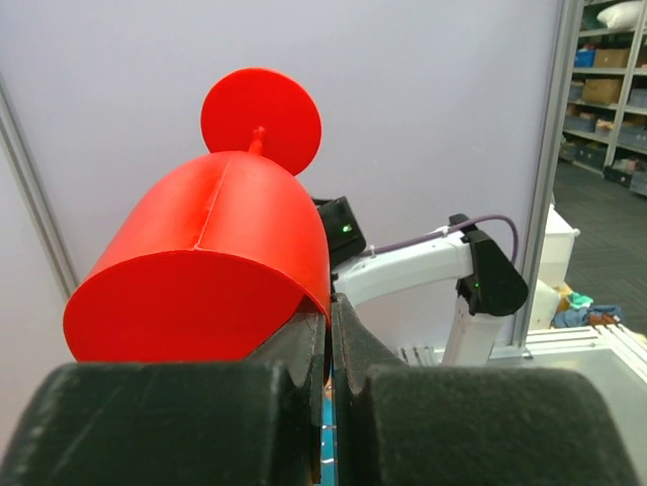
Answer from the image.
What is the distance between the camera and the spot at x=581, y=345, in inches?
37.7 in.

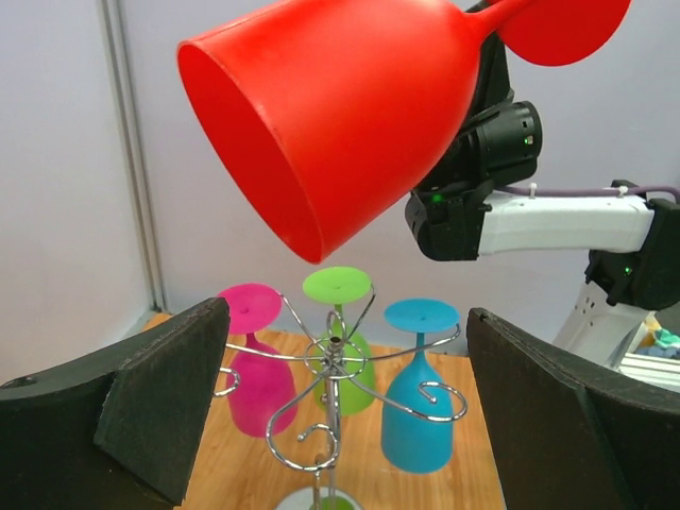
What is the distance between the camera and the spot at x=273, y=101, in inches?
4.1 in.

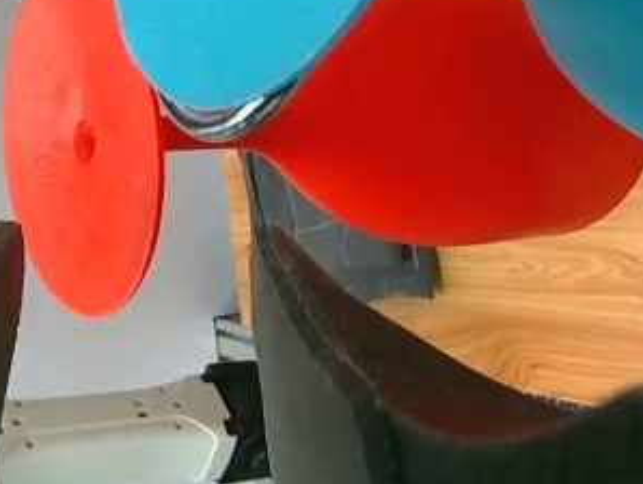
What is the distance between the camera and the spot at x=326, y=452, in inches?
3.3 in.

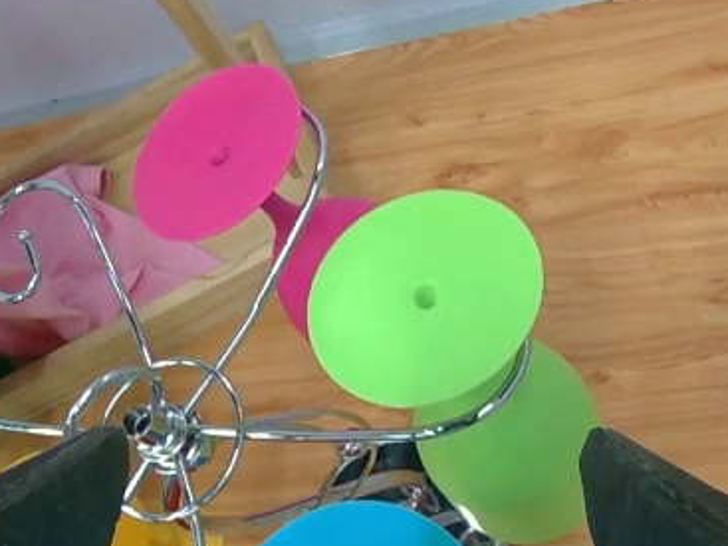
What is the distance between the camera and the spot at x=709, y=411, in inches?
20.1 in.

